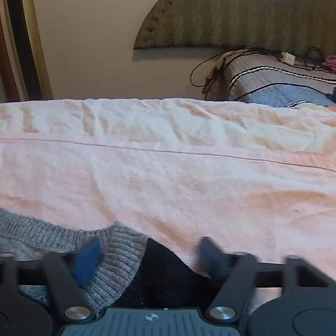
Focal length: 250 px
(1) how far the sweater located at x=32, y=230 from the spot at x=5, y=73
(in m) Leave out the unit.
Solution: 1.324
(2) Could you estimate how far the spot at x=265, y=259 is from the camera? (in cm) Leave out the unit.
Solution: 14.4
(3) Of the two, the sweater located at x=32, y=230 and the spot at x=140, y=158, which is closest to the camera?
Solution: sweater located at x=32, y=230
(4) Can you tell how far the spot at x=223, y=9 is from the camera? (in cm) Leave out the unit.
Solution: 83.2
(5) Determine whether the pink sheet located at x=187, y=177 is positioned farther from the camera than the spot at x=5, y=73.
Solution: no
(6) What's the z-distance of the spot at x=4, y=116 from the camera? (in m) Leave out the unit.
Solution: 0.386
